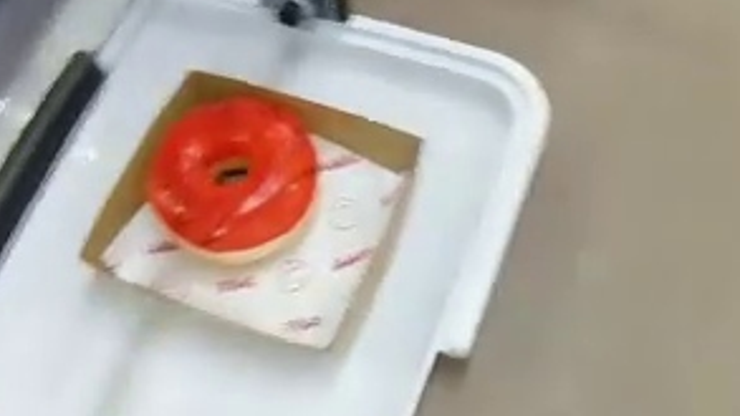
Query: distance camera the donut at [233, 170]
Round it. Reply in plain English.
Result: The donut at [233, 170] appears at a camera distance of 48 centimeters.
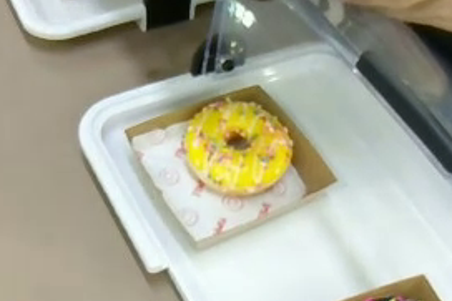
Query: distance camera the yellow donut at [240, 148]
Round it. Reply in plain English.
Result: The yellow donut at [240, 148] appears at a camera distance of 52 centimeters.
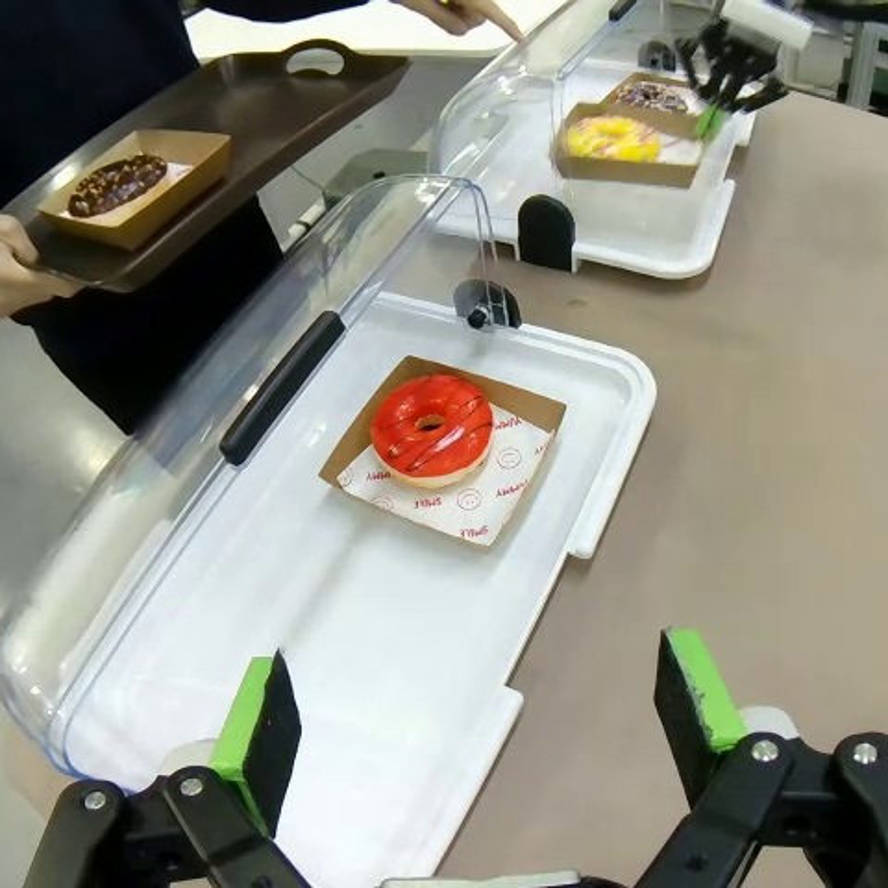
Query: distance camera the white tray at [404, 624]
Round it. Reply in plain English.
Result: The white tray at [404, 624] appears at a camera distance of 44 centimeters.
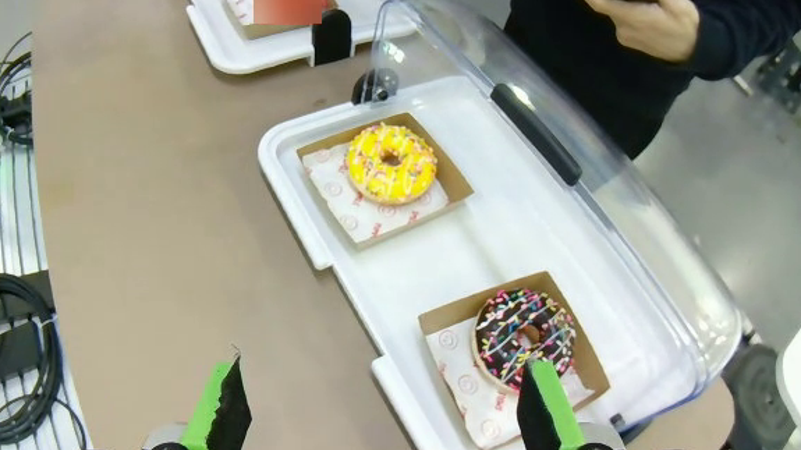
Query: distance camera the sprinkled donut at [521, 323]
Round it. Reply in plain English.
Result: The sprinkled donut at [521, 323] appears at a camera distance of 43 centimeters.
